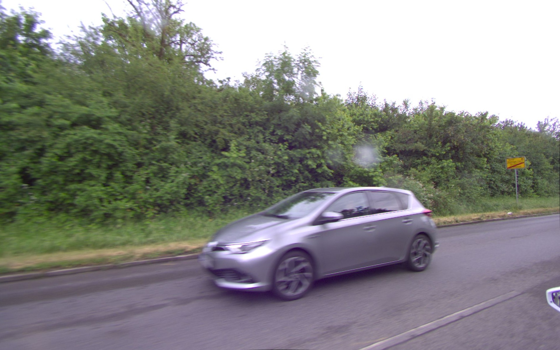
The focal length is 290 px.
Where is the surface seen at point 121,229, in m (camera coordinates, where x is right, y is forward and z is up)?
(-4.27, 7.64, -1.35)

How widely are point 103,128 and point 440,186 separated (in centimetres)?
1616

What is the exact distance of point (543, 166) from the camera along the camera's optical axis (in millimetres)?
26552

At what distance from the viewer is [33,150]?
832cm

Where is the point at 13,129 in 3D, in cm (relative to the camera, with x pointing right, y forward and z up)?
(-804, 861, 138)

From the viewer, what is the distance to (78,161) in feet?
27.3

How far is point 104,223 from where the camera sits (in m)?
8.37

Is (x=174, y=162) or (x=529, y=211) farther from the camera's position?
(x=529, y=211)

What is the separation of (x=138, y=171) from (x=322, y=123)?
8884 millimetres

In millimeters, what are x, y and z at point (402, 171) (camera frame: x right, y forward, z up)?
(7016, 16683, 319)

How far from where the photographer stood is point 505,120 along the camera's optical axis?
30.3 metres

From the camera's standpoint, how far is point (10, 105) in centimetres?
775

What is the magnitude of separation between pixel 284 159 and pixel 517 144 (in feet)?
76.6

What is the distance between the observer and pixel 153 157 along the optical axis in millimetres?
9906

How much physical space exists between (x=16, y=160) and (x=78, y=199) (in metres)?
2.00

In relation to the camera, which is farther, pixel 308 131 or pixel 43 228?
pixel 308 131

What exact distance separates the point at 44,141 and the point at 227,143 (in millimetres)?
5935

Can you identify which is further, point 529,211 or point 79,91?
point 529,211

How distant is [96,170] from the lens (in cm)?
844

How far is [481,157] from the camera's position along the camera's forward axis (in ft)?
66.6

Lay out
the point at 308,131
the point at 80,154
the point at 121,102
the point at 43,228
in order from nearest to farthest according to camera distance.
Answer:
1. the point at 43,228
2. the point at 80,154
3. the point at 121,102
4. the point at 308,131

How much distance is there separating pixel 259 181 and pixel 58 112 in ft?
21.9

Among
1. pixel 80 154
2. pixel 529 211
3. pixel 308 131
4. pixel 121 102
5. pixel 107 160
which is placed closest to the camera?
pixel 80 154
